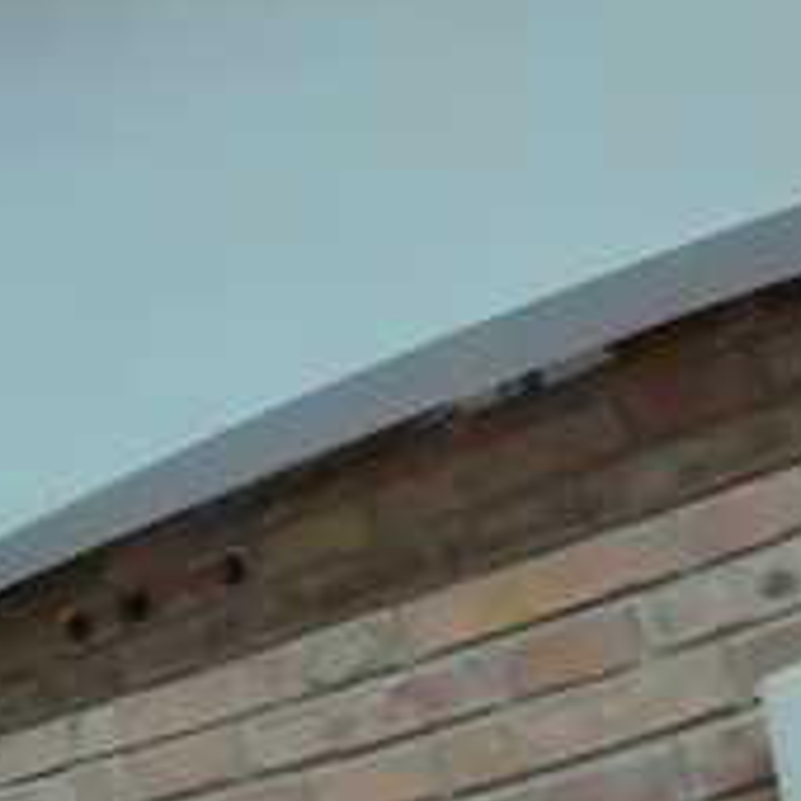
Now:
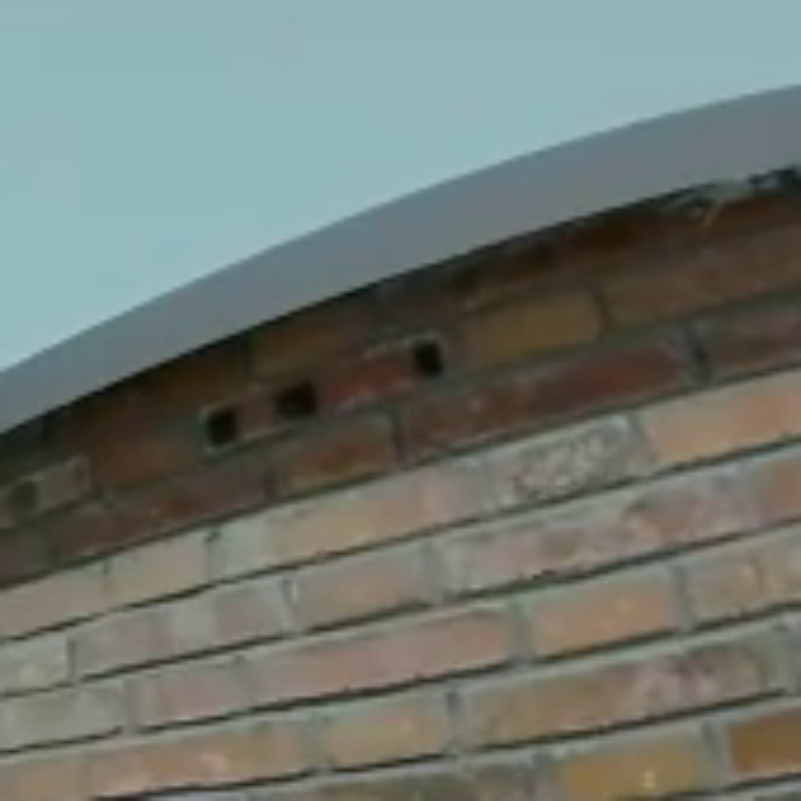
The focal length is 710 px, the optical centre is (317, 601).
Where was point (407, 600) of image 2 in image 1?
[220, 777]
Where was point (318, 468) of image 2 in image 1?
[150, 664]
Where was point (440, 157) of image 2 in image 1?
[201, 418]
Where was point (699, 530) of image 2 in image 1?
[455, 707]
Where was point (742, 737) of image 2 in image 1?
out of view
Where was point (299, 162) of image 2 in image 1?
[103, 423]
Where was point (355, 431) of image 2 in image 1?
[178, 632]
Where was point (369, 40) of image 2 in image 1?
[159, 312]
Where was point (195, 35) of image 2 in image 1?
[39, 304]
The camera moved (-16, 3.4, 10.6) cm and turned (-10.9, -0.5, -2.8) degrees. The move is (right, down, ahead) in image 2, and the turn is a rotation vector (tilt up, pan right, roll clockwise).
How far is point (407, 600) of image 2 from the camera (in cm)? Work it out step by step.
Match in image 1: (220, 777)
Lens distortion: small
Corrected for the turn = (220, 777) rotated by (10.9, 0.5, 2.8) degrees = (224, 634)
Disparity in x = 224 - 407 = -183 px
Pixels from centre = 224 - 317 = -93 px
Depth = (focal length * move right - pixels from centre * move ahead) / disparity = (710 * (-16) - (-93) * 10.6) / (-183) = (-11360 - (-985.8)) / (-183) = -10374.2 / (-183) = 56.7 cm
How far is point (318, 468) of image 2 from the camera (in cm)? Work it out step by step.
Match in image 1: (150, 664)
Lens distortion: small
Corrected for the turn = (150, 664) rotated by (10.9, 0.5, 2.8) degrees = (157, 520)
Disparity in x = 157 - 318 = -161 px
Pixels from centre = 157 - 317 = -160 px
Depth = (focal length * move right - pixels from centre * move ahead) / disparity = (710 * (-16) - (-160) * 10.6) / (-161) = (-11360 - (-1696)) / (-161) = -9664 / (-161) = 60.0 cm
